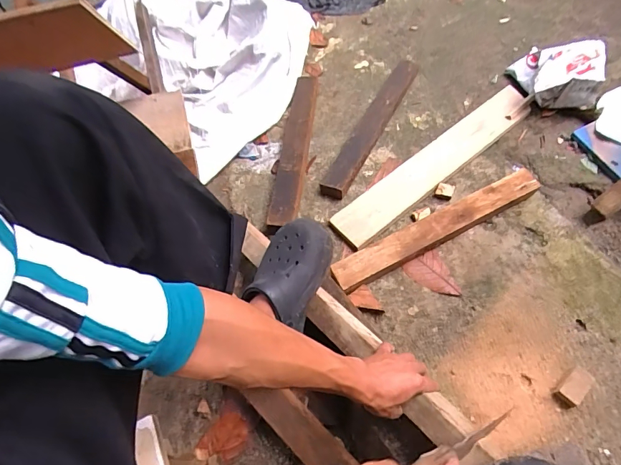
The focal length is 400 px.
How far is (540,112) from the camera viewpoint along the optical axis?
102.2cm

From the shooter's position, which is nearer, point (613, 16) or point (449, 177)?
point (449, 177)

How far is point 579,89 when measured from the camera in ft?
3.078

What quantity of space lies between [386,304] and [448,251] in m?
0.182

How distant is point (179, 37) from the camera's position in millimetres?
1128

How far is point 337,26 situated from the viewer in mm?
1359

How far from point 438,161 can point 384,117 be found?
0.205 meters

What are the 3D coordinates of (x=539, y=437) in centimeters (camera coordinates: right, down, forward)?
(38.4, 34.4, 64.3)

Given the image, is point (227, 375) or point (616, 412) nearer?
point (227, 375)

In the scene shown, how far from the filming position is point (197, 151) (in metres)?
1.101

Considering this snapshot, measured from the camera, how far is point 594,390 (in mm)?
664

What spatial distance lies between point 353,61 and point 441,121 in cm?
38.0

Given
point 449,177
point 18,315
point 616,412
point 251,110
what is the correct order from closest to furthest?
point 18,315
point 616,412
point 449,177
point 251,110

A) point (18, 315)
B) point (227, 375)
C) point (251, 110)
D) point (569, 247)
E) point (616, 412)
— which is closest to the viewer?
point (18, 315)

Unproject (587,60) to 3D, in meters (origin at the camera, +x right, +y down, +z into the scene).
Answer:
(0.681, -0.424, 0.933)

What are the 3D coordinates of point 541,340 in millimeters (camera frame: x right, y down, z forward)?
(436, 205, 724)

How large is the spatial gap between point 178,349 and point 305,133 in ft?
2.702

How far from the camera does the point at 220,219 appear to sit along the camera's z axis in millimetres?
534

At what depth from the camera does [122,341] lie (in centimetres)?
30.6

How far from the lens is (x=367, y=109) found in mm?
1108

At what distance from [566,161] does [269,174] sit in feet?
2.404

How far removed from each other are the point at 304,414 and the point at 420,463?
36.8cm

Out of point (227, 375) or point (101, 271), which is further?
point (227, 375)
